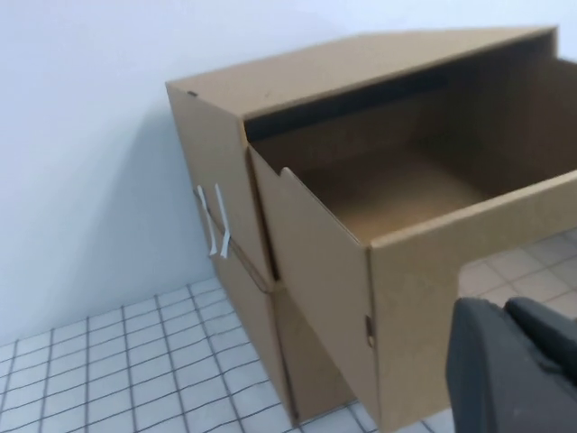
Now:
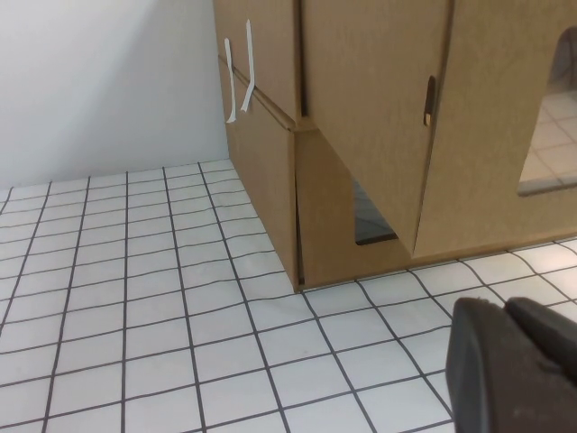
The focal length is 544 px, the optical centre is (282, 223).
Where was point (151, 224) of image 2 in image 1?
[151, 365]
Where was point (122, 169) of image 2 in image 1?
[117, 303]
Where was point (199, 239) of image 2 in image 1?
[198, 377]
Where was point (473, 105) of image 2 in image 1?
[403, 330]
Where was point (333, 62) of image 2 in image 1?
[292, 254]
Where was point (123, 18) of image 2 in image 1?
[103, 176]
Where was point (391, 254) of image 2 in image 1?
hidden
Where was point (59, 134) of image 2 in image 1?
[55, 285]
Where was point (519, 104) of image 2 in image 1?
[440, 320]
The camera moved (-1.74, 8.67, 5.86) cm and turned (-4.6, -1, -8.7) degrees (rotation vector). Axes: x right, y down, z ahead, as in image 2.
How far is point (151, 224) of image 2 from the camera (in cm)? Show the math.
Match in image 1: (151, 365)
Lens distortion: small
Without the rotation = (151, 365) rotated by (4.6, 1, 8.7) degrees = (147, 299)
Parallax in y = 299 - 224 = 75 px
Pixels from centre = 299 - 223 = 76 px
Depth = (focal length * move down - pixels from centre * move ahead) / parallax = (544 * 8.67 - 76 * 5.86) / 75 = (4716.48 - 445.36) / 75 = 4271.12 / 75 = 56.9 cm
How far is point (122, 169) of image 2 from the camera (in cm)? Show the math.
Match in image 1: (117, 303)
Lens distortion: small
Without the rotation = (117, 303) rotated by (4.6, 1, 8.7) degrees = (122, 234)
Parallax in y = 234 - 169 = 65 px
Pixels from centre = 234 - 223 = 11 px
Depth = (focal length * move down - pixels from centre * move ahead) / parallax = (544 * 8.67 - 11 * 5.86) / 65 = (4716.48 - 64.46) / 65 = 4652.02 / 65 = 71.6 cm
